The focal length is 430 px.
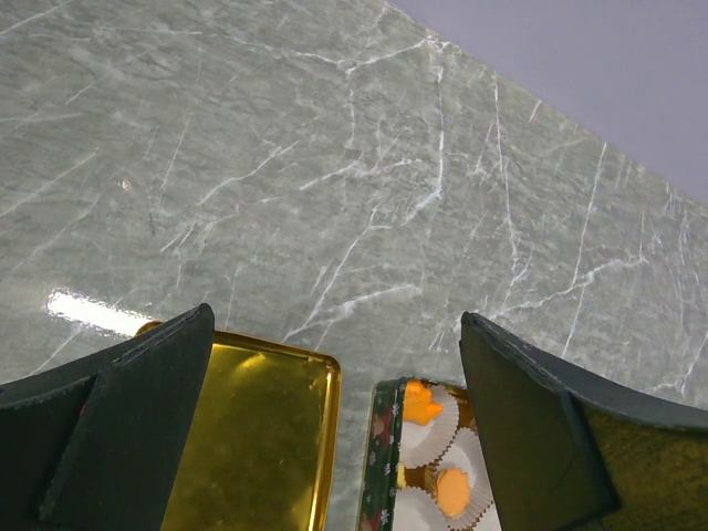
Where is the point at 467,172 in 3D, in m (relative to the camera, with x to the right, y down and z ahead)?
(0.149, -0.124, 0.559)

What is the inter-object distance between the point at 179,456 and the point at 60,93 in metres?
0.381

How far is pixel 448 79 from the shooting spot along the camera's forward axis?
23.58 inches

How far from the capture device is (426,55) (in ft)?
1.948

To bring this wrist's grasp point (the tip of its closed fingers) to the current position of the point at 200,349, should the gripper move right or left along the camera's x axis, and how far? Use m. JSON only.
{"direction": "left", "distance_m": 0.043}

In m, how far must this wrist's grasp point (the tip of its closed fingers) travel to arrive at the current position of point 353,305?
0.283

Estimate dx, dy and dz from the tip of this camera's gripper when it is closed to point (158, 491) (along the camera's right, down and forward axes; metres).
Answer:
(-0.044, 0.040, -0.039)

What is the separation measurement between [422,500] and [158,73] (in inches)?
18.34

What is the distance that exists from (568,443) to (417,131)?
0.511m

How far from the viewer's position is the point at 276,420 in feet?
1.201

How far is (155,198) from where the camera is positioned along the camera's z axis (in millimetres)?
380

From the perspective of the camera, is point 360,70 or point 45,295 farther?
point 360,70

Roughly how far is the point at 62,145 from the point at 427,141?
0.390 meters

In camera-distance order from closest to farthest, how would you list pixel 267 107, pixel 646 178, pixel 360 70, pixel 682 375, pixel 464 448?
pixel 464 448 → pixel 267 107 → pixel 360 70 → pixel 682 375 → pixel 646 178

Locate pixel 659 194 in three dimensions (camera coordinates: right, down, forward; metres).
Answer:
(0.540, -0.130, 0.752)

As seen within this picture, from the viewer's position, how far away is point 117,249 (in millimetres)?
355

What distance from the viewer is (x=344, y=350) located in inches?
16.29

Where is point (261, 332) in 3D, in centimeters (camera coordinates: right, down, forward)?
(-8.1, 5.7, 38.6)

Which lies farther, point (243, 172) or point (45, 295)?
point (243, 172)

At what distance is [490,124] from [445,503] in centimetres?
48.4

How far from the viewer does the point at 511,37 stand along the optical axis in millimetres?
607

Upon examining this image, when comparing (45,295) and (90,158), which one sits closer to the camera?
(45,295)

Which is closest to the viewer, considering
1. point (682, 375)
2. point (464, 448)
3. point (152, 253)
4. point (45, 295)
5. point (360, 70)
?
point (45, 295)

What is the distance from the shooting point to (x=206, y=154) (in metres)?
0.413

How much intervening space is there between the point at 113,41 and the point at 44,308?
0.260 m

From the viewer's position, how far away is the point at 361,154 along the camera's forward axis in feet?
1.617

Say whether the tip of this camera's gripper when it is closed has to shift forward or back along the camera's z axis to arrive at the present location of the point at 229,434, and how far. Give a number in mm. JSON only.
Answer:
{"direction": "forward", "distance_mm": 199}
